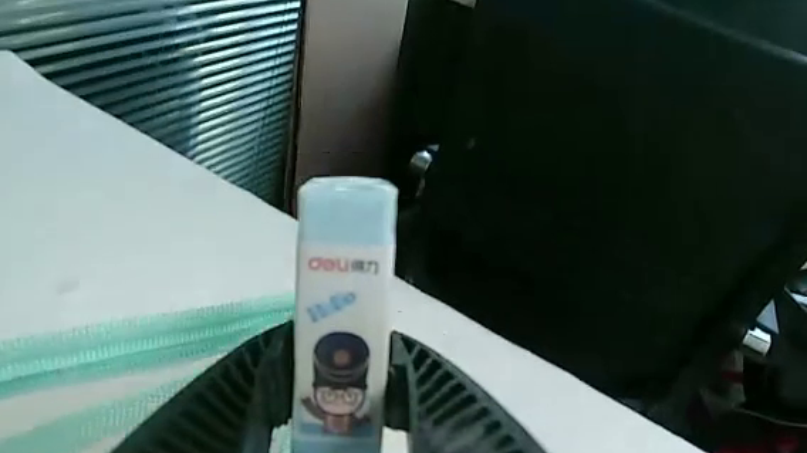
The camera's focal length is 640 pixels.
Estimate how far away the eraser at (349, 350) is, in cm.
12.3
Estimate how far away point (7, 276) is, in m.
0.463
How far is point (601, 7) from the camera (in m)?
0.671
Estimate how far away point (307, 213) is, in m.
0.122
